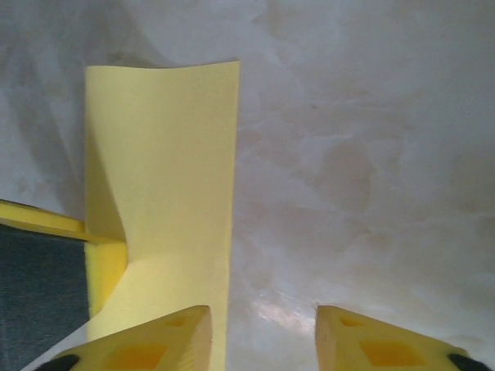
Operator: Looking at the wrist camera feed, what's the up/down separation between the paper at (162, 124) and the gripper's pointing line (inches)? Leave out the unit. Positive means up.
Robot: 1.4
Operator: Which way to the paper from the tool tip, left or right?
Robot: left
Operator: Along the approach axis only, how far from the fingertips to the paper (inches)? Leave out the unit.
Robot: 3.8
